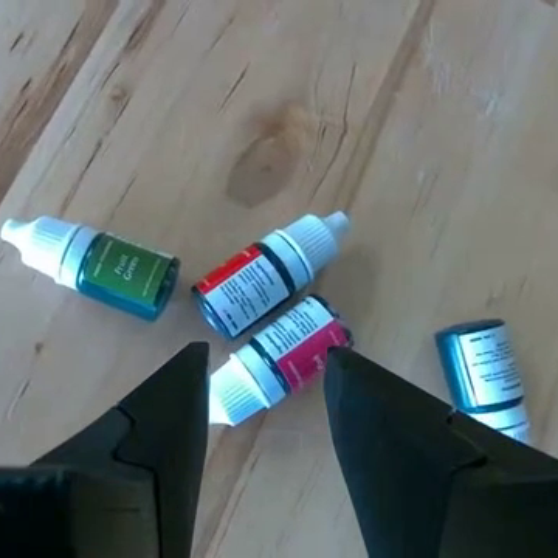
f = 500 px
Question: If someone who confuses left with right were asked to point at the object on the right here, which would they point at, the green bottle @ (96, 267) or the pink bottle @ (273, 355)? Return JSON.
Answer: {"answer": "the green bottle"}

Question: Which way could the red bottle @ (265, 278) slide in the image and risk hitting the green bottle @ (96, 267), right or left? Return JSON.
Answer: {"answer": "left"}

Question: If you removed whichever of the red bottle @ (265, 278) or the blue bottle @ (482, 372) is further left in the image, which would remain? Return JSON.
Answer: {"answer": "the blue bottle"}

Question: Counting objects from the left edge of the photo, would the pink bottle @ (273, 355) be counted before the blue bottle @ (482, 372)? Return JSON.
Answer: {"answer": "yes"}

